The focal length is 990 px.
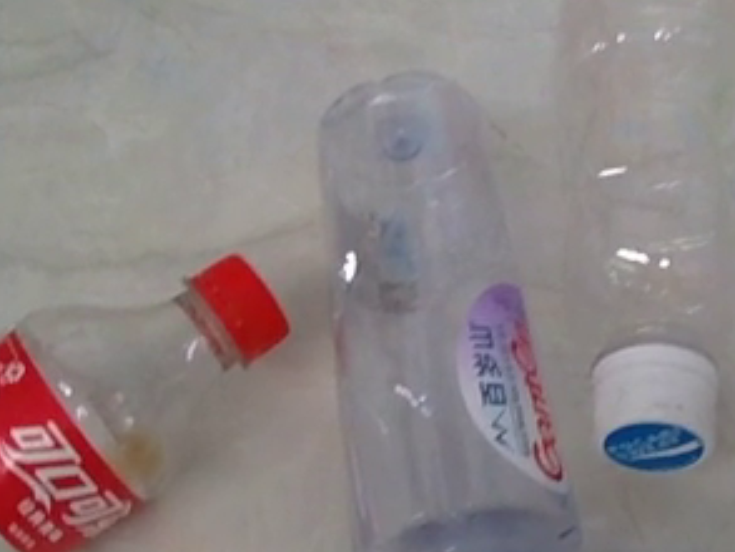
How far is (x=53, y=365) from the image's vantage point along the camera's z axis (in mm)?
265

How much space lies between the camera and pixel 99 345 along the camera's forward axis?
27.8cm

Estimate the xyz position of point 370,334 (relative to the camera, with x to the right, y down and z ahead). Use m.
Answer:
(0.001, 0.016, 0.258)

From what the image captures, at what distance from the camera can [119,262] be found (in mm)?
368

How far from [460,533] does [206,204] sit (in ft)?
0.644

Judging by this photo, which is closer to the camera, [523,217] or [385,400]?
[385,400]

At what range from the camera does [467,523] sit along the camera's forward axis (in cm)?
21.4

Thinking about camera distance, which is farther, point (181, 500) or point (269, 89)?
point (269, 89)

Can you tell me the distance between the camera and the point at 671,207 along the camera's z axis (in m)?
0.259

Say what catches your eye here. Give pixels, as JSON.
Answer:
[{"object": "clear purple-labelled bottle", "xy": [437, 370]}]

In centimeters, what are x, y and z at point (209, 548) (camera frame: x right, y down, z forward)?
(-4.5, 7.8, 28.4)

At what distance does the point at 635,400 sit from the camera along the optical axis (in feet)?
0.750

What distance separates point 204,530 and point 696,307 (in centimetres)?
15.3

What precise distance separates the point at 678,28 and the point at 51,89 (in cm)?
27.4

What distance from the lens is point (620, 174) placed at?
0.265 metres

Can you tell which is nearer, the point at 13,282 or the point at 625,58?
the point at 625,58

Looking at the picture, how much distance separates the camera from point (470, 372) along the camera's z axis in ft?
0.765

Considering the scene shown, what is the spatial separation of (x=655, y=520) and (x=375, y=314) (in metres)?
0.093
